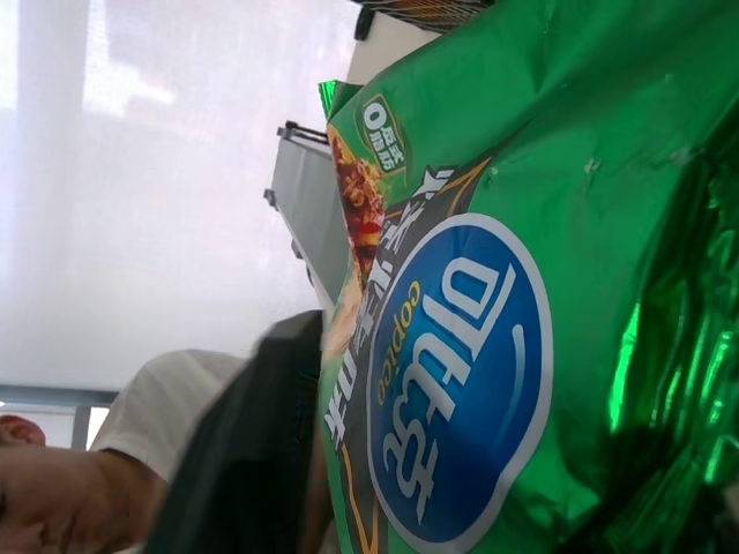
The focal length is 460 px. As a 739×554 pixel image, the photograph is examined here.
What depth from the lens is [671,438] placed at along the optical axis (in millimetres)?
61

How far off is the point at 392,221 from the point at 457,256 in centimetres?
3.9

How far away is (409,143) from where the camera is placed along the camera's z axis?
11.2 cm

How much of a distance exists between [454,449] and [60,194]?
945mm

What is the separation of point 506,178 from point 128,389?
2.433ft

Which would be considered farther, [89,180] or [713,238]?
[89,180]

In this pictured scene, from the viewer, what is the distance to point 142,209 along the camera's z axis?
866 mm

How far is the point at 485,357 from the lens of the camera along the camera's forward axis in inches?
2.66

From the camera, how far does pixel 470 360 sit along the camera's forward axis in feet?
0.23

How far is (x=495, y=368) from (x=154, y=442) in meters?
0.68

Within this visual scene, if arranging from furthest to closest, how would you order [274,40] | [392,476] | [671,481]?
1. [274,40]
2. [392,476]
3. [671,481]

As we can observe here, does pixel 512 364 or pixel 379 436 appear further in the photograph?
pixel 379 436

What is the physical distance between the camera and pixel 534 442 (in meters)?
0.06

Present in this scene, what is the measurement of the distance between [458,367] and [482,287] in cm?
1.3

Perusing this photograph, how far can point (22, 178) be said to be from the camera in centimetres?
76.7

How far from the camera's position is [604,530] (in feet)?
0.21

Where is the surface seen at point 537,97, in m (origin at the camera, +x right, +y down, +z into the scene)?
(0.028, -0.031, 0.075)

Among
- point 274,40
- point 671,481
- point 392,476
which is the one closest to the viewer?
point 671,481

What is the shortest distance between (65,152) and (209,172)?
0.24m

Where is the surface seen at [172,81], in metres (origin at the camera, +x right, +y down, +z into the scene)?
(-0.331, -0.336, 0.758)

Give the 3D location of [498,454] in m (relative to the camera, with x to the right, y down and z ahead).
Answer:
(0.018, 0.024, 0.063)

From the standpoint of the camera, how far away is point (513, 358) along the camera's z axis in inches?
2.50

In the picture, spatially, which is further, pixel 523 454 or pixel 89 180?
pixel 89 180
